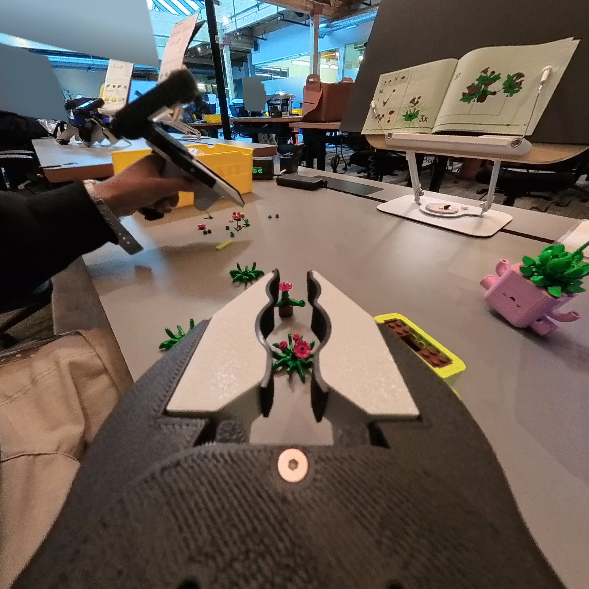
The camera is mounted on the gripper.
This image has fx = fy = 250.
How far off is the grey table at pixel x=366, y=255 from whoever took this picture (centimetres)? 38.1
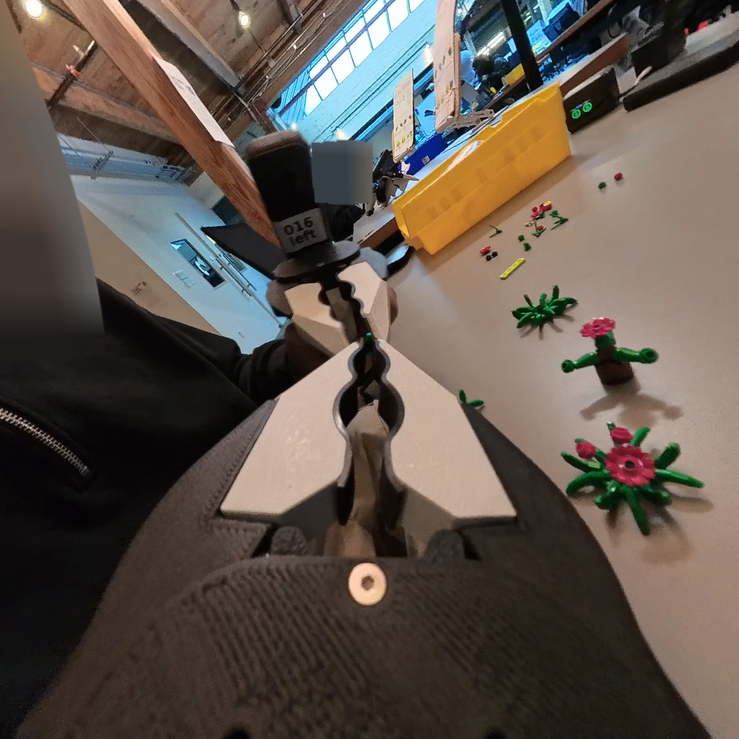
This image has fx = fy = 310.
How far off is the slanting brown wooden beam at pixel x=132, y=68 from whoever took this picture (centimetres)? 151.3
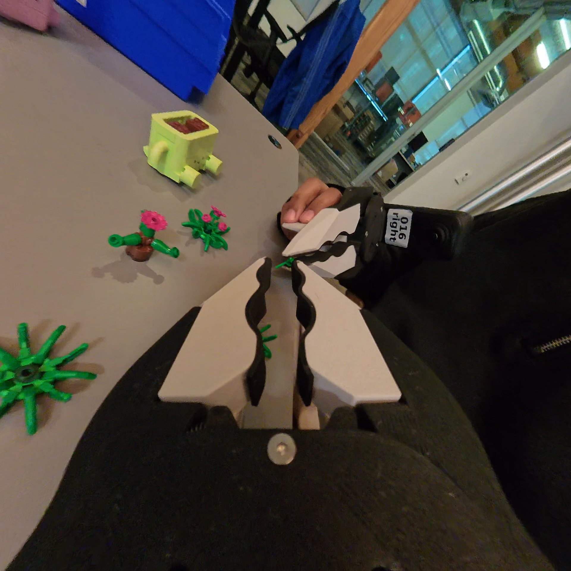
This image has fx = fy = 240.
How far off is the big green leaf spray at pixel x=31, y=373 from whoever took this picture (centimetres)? 10.4
